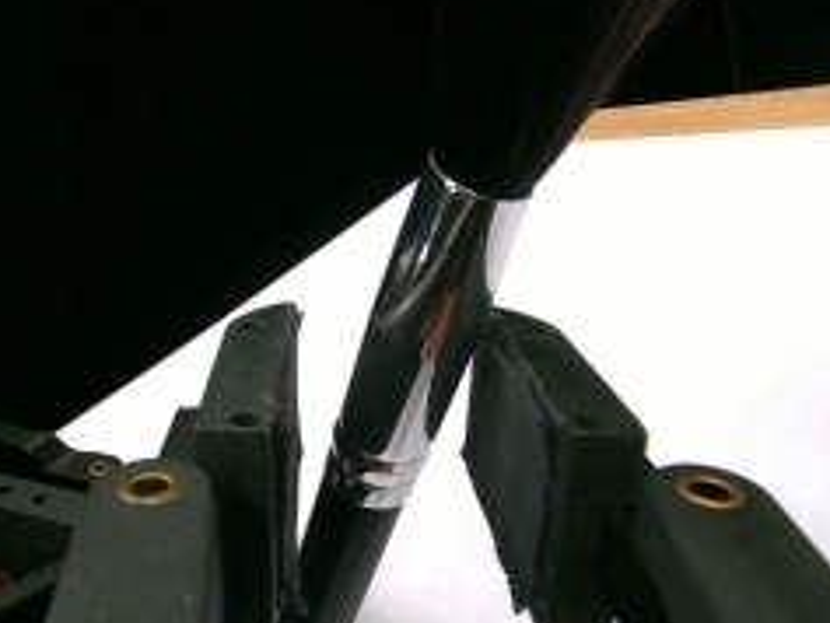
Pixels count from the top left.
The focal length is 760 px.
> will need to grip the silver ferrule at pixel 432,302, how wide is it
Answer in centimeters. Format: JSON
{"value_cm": 1.2}
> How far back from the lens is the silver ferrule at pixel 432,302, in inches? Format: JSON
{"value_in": 3.3}
